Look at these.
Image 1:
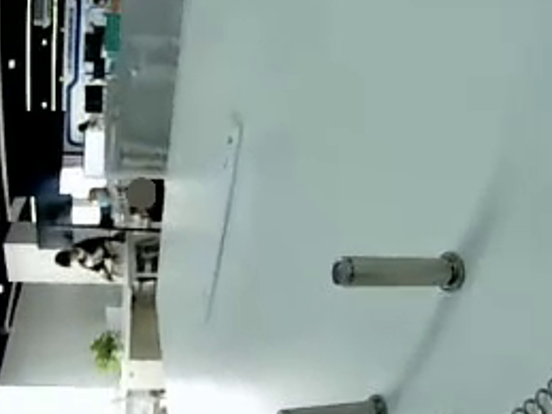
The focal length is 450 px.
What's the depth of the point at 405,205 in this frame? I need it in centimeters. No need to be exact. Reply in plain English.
The camera is 20 cm from the point at 405,205.
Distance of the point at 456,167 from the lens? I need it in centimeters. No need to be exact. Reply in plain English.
17 cm from the camera.
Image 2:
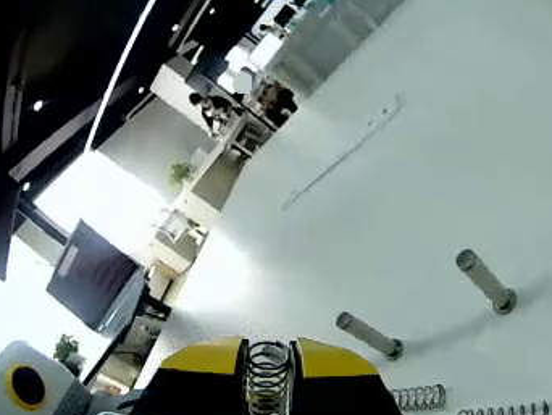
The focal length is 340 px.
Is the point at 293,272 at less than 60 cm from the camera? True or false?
true
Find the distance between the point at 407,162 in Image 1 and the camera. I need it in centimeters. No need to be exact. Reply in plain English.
Depth: 20 cm.
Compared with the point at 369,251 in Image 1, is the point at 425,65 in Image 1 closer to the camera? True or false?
true
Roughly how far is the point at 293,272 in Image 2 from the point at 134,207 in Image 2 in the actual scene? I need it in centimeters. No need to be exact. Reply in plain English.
~429 cm
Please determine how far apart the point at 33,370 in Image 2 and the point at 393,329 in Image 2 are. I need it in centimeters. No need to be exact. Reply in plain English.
25 cm
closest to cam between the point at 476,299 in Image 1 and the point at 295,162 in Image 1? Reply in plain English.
It's the point at 476,299 in Image 1.
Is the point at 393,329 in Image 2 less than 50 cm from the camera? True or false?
true
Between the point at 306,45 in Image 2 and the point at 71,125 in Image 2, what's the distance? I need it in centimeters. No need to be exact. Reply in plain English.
Around 320 cm, point to point.
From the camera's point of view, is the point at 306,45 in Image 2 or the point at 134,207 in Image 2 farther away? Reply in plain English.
The point at 134,207 in Image 2 is further.
